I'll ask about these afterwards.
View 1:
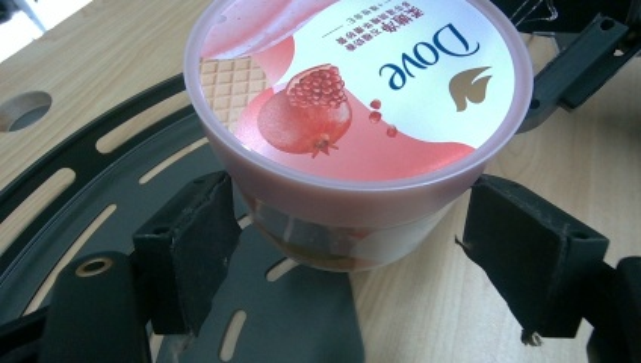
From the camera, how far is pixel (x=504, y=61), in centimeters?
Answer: Around 7.9 cm.
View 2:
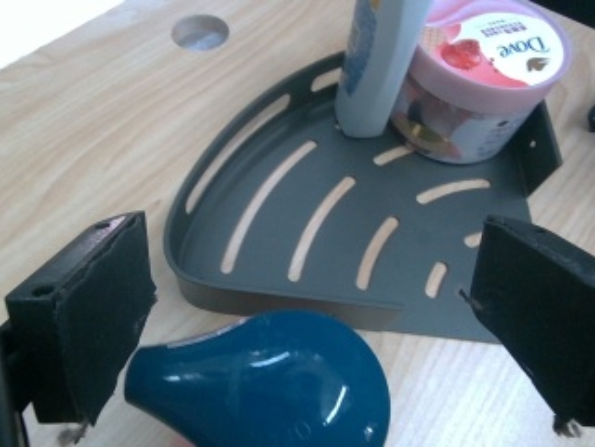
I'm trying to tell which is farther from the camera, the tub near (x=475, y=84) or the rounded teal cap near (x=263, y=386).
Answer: The tub.
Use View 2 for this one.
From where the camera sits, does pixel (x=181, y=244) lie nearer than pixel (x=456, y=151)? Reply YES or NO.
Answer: YES.
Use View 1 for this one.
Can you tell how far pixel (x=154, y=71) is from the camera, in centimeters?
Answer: Around 30.2 cm.
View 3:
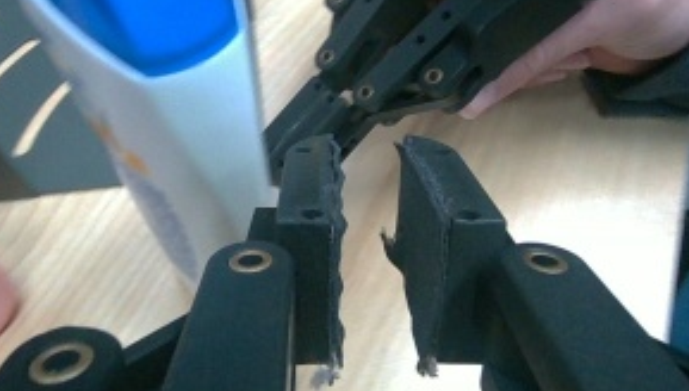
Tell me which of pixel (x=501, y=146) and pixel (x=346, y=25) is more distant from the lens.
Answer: Pixel (x=501, y=146).
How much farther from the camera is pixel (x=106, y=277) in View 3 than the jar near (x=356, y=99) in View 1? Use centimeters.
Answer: 12.7 cm.
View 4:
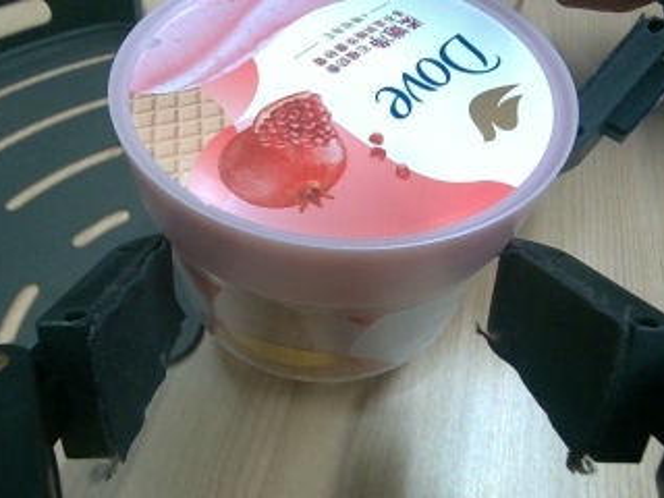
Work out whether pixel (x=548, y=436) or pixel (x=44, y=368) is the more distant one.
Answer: Pixel (x=548, y=436).
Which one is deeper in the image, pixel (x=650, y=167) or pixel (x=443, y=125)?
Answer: Pixel (x=650, y=167).
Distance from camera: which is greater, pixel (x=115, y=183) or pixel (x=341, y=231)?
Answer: Pixel (x=115, y=183).
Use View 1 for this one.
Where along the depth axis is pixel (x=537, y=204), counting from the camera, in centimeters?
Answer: Around 7.4 cm.
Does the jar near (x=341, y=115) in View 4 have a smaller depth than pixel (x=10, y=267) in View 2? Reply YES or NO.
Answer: YES.
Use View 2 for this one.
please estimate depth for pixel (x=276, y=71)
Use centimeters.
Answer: Around 32.9 cm.
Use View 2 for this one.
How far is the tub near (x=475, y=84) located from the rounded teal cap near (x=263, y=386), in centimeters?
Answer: Around 22.0 cm.
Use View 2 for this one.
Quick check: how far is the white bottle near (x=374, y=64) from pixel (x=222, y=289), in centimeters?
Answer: Around 15.3 cm.
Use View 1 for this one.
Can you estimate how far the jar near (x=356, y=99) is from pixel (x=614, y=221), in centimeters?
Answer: Around 21.1 cm.
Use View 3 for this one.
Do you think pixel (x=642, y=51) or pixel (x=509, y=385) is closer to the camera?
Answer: Pixel (x=509, y=385).
